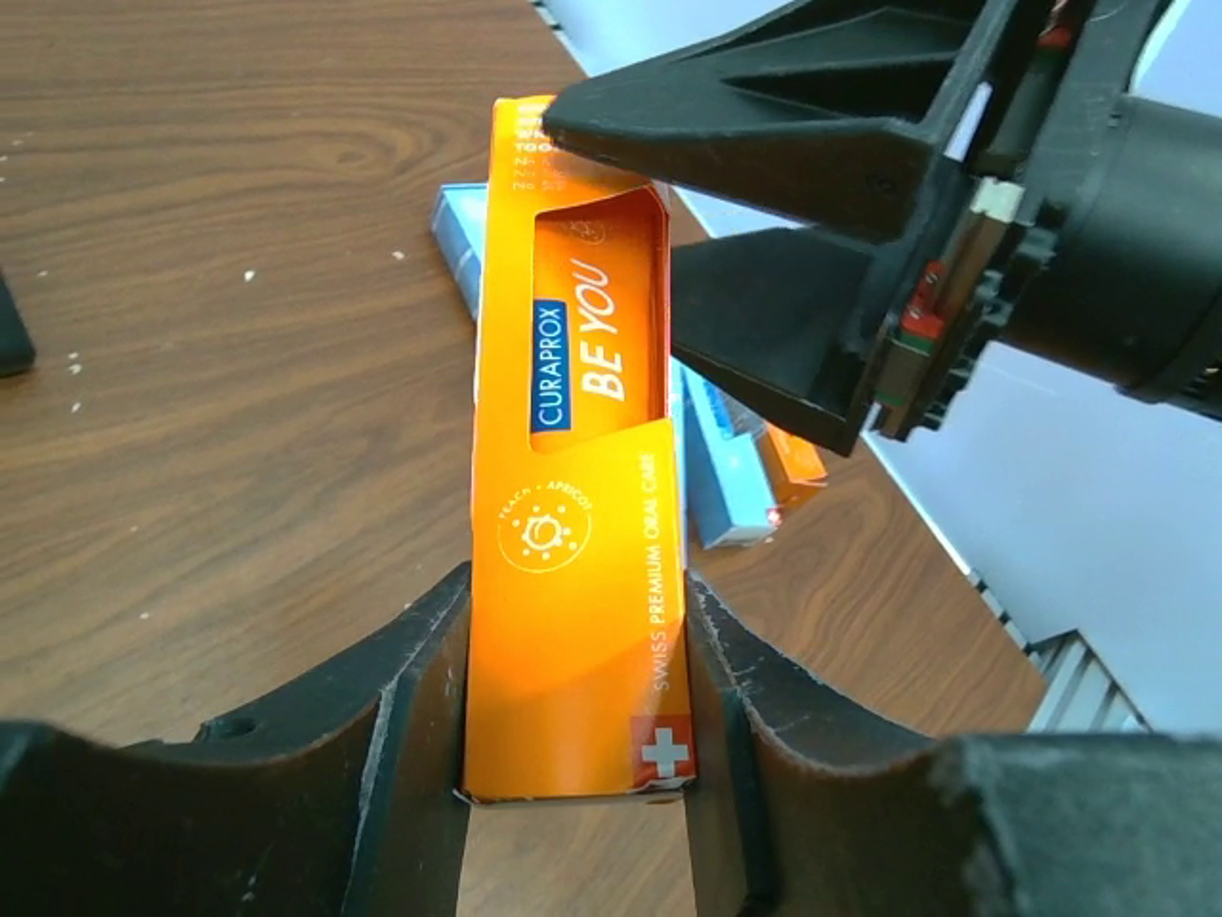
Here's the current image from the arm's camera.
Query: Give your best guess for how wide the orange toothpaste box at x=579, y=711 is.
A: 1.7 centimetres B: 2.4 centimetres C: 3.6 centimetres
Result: C
